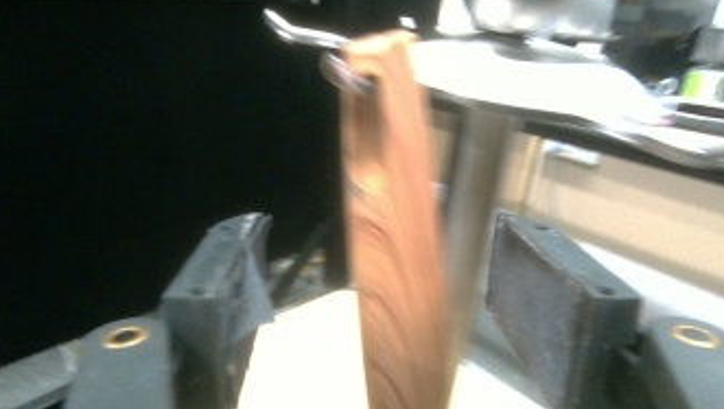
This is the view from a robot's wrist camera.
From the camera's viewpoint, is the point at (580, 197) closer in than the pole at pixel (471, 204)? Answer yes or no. No
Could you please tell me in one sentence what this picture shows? A gripper's two dark jaws are open on either side of a long, reddish-brown strip hanging from a shiny metal hook.
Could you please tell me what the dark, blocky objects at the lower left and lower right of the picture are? They are the jaws of a gripper.
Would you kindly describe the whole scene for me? A long, reddish-brown strip hangs from a metal hook in front of a grey upright pole, with a gripper's dark jaws on the left and right. Behind it are a bright, pale surface with shiny metal items and a beige panel on the right, while the upper left is almost entirely black. The picture is rather blurry, and a pale surface can be seen below.
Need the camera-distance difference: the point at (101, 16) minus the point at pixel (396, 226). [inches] 33.3 inches
